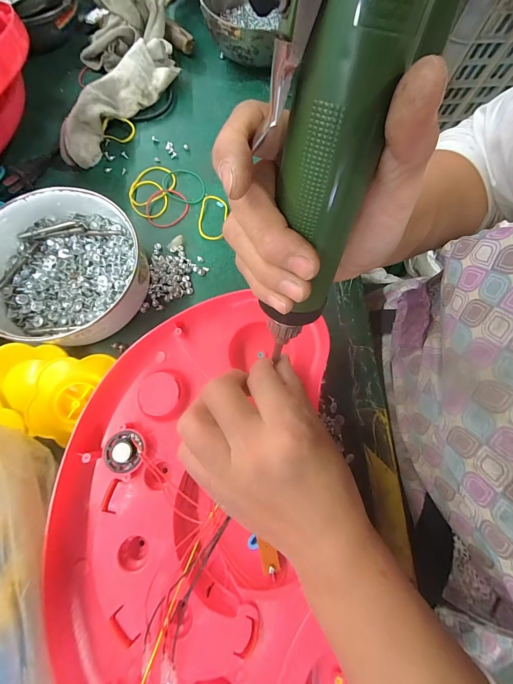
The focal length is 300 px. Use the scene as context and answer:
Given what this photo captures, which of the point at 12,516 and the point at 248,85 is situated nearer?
the point at 12,516

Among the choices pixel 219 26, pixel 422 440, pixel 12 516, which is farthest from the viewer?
pixel 219 26

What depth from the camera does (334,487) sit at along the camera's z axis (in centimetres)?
18.0

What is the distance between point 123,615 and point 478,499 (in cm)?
23.9

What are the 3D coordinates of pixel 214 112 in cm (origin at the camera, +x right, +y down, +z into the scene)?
(-5.4, -30.7, 35.9)

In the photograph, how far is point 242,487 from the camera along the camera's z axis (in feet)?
0.60

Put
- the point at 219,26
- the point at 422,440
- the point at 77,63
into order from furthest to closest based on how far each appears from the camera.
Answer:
the point at 77,63 > the point at 219,26 > the point at 422,440

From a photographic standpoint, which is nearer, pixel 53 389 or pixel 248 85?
pixel 53 389

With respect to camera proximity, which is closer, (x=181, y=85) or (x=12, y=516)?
(x=12, y=516)

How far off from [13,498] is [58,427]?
0.201 ft

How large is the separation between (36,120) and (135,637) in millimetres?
511

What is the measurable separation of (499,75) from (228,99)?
0.61 meters

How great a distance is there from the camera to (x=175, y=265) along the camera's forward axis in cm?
31.4

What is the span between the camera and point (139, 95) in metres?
0.34

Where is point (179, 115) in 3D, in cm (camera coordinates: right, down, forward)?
(-9.7, -29.4, 35.2)

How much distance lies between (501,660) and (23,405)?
0.49m

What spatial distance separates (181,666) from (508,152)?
42.8 cm

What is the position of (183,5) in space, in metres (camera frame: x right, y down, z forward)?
(-0.104, -0.488, 0.373)

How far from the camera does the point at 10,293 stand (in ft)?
0.96

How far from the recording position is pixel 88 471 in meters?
0.24

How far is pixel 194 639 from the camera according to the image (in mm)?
235

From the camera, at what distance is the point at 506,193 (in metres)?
0.23

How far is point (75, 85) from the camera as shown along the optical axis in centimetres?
35.8
